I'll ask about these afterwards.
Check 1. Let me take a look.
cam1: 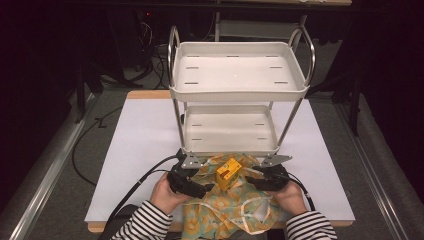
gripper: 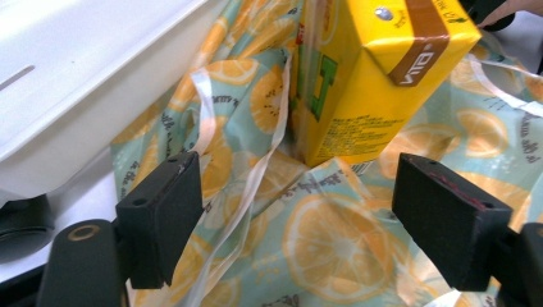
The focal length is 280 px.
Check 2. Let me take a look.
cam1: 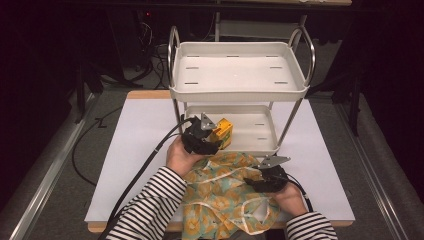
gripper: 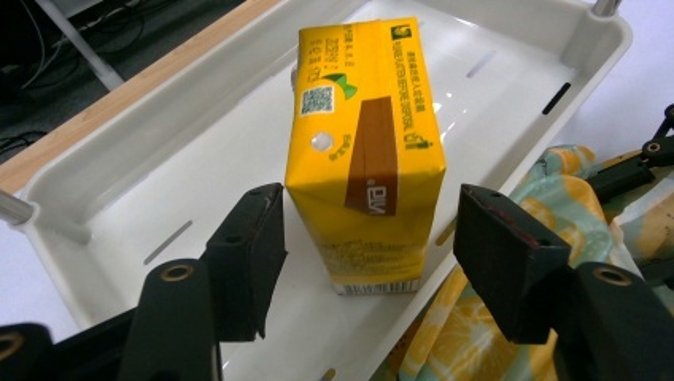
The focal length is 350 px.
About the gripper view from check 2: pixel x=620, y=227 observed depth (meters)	0.19
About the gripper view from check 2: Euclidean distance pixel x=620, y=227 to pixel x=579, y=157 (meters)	0.05
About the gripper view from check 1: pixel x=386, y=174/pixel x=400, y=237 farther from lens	pixel x=386, y=174
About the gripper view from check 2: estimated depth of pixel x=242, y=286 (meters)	0.07
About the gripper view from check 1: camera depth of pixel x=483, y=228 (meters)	0.07
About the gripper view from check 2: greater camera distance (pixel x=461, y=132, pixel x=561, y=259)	pixel x=461, y=132
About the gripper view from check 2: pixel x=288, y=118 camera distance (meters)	0.31
